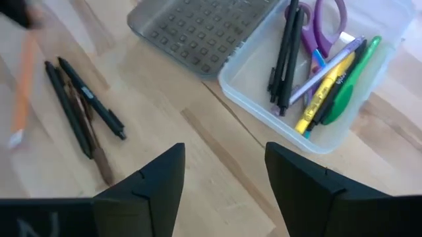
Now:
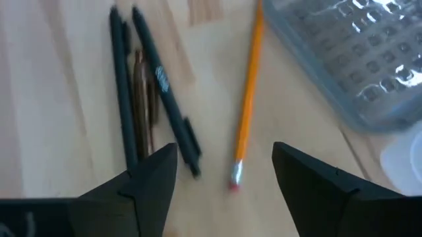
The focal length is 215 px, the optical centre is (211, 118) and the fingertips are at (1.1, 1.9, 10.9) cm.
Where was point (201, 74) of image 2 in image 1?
[113, 82]
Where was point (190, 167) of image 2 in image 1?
[119, 136]
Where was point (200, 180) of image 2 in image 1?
[127, 141]
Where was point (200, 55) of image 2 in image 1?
[108, 71]
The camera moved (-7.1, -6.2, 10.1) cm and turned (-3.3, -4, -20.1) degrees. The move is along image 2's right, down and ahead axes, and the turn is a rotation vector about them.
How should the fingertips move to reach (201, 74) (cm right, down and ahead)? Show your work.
Same point in image 1: (113, 82)
Lens distortion: small
Corrected for the turn = (113, 82) rotated by (3.3, 4, 20.1) degrees = (149, 42)
Parallax in x = 149 - 201 = -52 px
Pixels from centre = 149 - 211 = -62 px
Depth = (focal length * move right - pixels from centre * move ahead) / parallax = (215 * (-7.1) - (-62) * 10.1) / (-52) = (-1526.5 - (-626.2)) / (-52) = -900.3 / (-52) = 17.3 cm
Right of the camera = (x - centre x) * depth / focal length = (201 - 211) * 17.3 / 215 = -0.8 cm
Down from the camera = (y - centre y) * depth / focal length = (74 - 118) * 17.3 / 215 = -3.5 cm
From the fingertips = (right, down, depth) - fingertips = (-0.8, -3.5, 17.3) - (1.1, 1.9, 10.9) = (-1.9, -5.4, 6.4) cm
Between the fingers? no
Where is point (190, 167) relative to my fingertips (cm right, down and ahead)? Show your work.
Same point in image 1: (119, 136)
Lens distortion: small
Corrected for the turn = (119, 136) rotated by (3.3, 4, 20.1) degrees = (137, 94)
Parallax in y = 94 - 167 = -73 px
Pixels from centre = 94 - 118 = -24 px
Depth = (focal length * move down - pixels from centre * move ahead) / parallax = (215 * (-6.2) - (-24) * 10.1) / (-73) = (-1333 - (-242.4)) / (-73) = -1090.6 / (-73) = 14.9 cm
Right of the camera = (x - centre x) * depth / focal length = (190 - 211) * 14.9 / 215 = -1.5 cm
Down from the camera = (y - centre y) * depth / focal length = (167 - 118) * 14.9 / 215 = 3.4 cm
From the fingertips = (right, down, depth) - fingertips = (-1.5, 3.4, 14.9) - (1.1, 1.9, 10.9) = (-2.6, 1.5, 4.0) cm
Between the fingers? no
